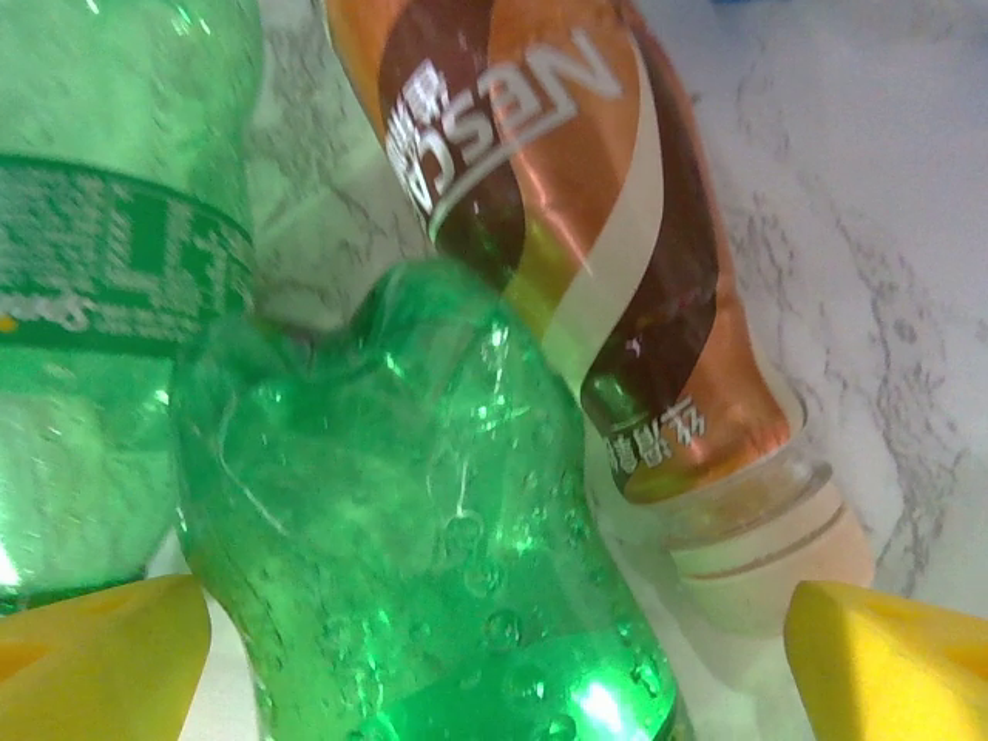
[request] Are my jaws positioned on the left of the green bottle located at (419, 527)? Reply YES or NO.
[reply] NO
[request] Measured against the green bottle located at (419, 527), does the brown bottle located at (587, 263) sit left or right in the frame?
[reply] right
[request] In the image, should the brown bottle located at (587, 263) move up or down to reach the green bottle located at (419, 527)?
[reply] down
